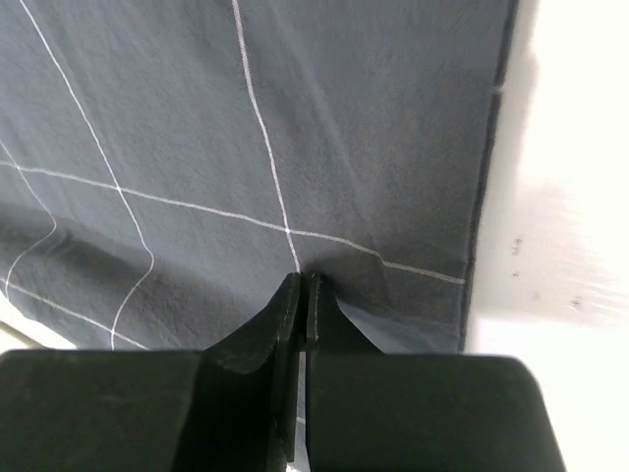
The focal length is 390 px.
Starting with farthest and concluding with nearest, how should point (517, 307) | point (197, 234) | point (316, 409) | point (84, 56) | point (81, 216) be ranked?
point (81, 216) > point (197, 234) > point (84, 56) > point (517, 307) > point (316, 409)

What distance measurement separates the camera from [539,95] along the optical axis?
0.080 metres

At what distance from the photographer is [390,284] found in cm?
12.7

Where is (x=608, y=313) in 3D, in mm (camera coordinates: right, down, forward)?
(75, 21, 101)

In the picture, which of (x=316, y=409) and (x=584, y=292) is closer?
(x=316, y=409)

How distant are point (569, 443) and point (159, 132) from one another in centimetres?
18.8

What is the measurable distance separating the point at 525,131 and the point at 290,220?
0.257ft

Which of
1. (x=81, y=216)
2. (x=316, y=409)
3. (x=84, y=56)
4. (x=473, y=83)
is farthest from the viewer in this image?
(x=81, y=216)

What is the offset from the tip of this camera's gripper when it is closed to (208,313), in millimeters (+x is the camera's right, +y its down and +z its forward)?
(-50, 20, 39)

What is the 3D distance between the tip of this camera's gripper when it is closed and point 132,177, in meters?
0.094

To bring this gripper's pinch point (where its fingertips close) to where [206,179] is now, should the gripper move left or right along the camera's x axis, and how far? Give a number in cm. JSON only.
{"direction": "left", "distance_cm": 3.8}

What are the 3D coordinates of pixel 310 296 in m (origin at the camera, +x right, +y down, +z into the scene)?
(-0.004, 0.019, 0.117)

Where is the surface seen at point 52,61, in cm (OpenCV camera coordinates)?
(-10.8, -6.8, 15.2)

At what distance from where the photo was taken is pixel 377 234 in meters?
0.118

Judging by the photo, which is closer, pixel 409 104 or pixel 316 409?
pixel 316 409

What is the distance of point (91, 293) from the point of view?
8.24 inches

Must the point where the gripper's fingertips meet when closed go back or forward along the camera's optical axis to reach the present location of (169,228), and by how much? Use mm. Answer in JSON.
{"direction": "forward", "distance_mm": 32}

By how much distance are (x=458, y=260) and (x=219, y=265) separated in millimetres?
108

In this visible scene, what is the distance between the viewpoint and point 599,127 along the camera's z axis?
78 mm

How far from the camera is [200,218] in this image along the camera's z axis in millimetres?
164

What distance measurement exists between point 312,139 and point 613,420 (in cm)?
12.9

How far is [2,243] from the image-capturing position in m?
0.255

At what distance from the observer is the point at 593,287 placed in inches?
3.88

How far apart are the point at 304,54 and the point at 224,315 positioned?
12.9cm

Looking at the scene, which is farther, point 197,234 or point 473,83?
point 197,234

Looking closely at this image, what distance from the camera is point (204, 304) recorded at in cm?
19.0

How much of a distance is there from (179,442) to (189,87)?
0.117 metres
